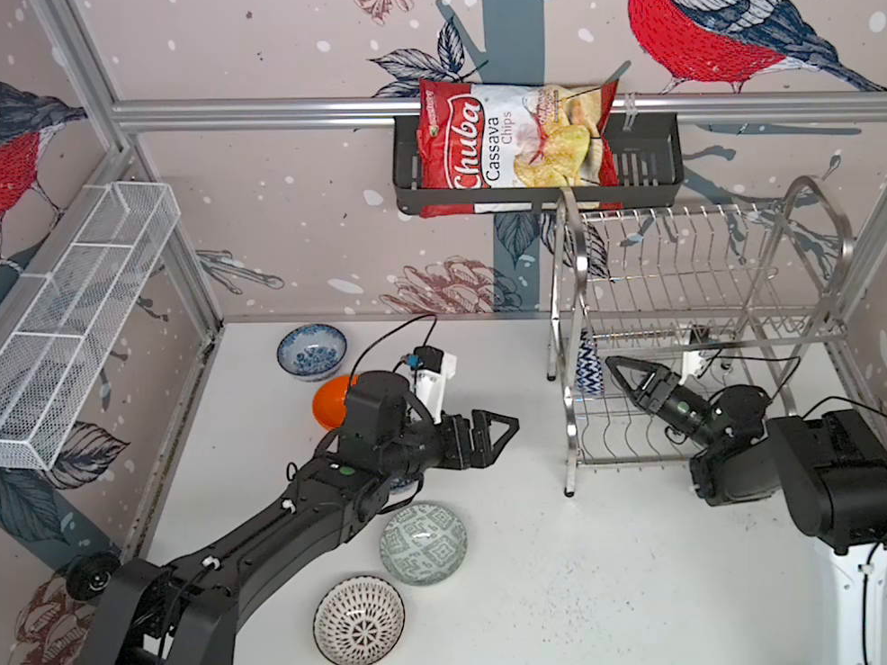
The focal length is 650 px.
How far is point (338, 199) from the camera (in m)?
1.113
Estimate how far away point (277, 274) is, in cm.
123.2
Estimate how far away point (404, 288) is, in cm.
125.5
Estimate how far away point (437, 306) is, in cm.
128.5
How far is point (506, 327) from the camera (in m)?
1.297
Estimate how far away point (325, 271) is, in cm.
122.7
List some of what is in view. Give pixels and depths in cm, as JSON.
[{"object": "black wire shelf basket", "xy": [641, 189], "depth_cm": 96.4}, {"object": "brown white patterned bowl", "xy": [358, 620], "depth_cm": 86.0}, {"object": "blue floral white bowl", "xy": [312, 351], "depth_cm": 117.7}]
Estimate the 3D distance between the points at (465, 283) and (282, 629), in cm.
68.2
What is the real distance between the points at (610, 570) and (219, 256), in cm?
86.8
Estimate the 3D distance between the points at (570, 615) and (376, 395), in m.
0.428
